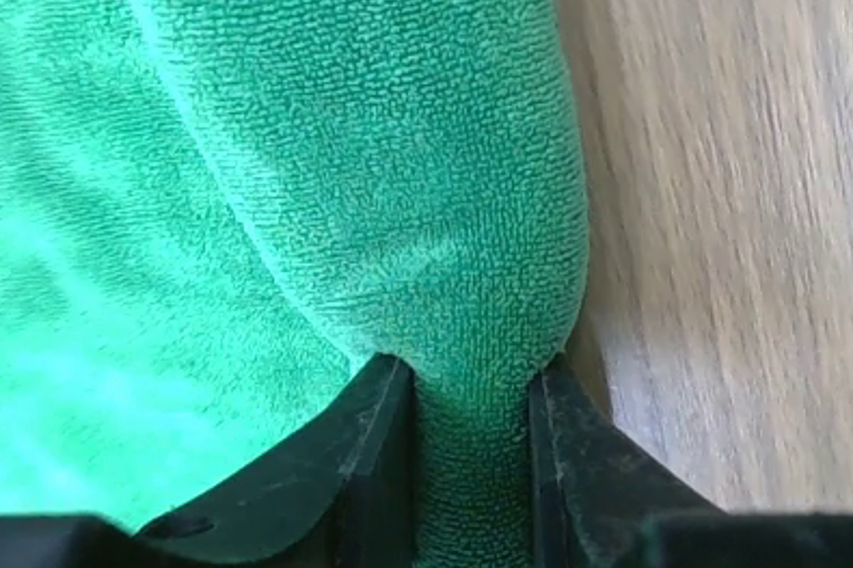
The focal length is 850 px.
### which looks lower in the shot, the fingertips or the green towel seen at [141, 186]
the fingertips

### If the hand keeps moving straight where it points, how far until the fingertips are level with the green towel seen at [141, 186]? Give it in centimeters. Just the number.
3

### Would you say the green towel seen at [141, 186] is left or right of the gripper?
left

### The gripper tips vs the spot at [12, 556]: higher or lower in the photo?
higher

